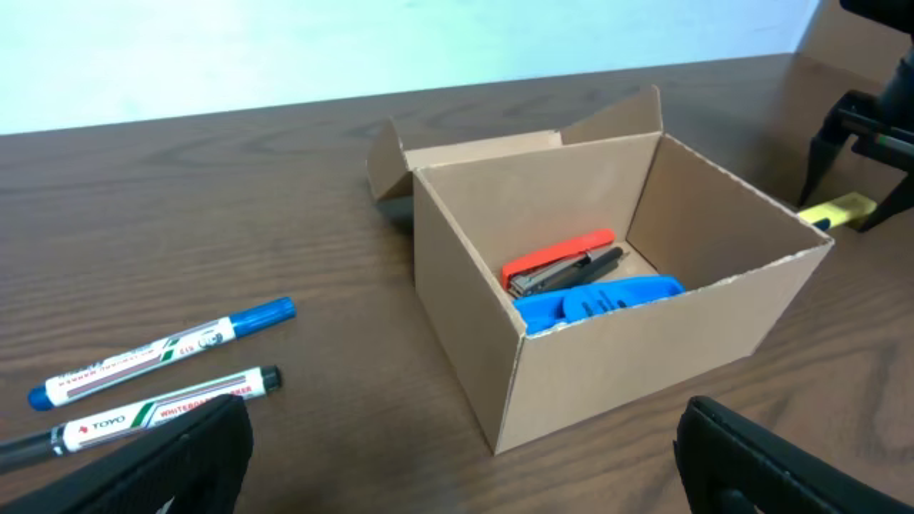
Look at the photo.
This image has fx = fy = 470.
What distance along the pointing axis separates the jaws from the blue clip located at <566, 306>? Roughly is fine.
Along where the gripper points, the separation between its tips and the blue clip located at <566, 306> is 18 centimeters.
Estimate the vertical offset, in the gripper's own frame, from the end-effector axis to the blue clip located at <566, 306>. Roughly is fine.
The TCP, moving up or down in the gripper's frame to center on the blue clip located at <566, 306>, needs to go 8 centimeters down.
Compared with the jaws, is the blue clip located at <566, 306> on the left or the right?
With the gripper as reference, the blue clip located at <566, 306> sits to the right.
